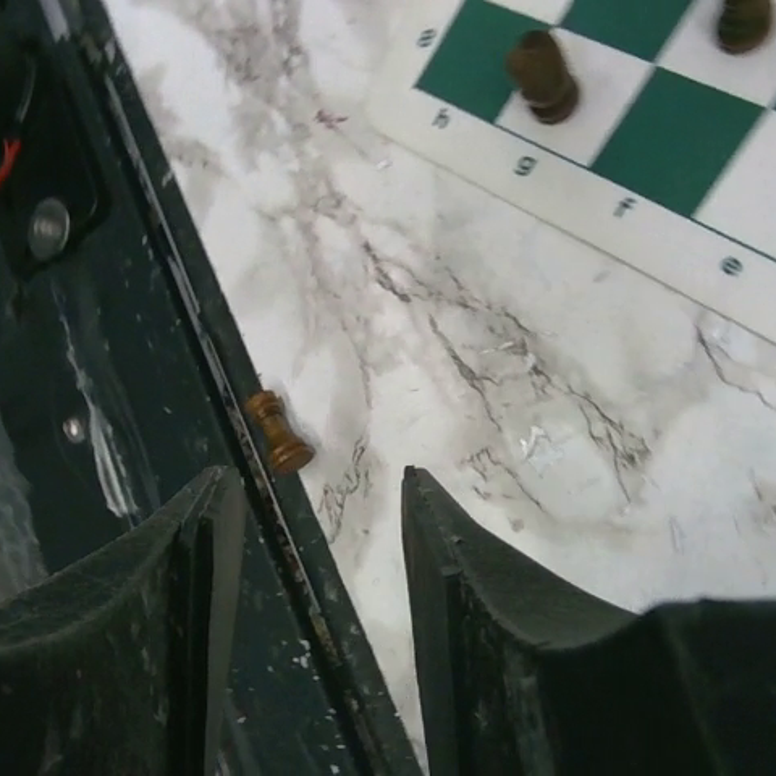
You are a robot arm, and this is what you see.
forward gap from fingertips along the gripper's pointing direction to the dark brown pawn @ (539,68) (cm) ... 12.3
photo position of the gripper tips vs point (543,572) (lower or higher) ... higher
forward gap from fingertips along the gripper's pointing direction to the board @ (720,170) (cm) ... 10.2
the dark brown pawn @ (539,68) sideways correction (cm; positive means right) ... 6.3
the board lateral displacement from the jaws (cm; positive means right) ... 11.7
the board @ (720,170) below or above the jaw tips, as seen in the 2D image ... above
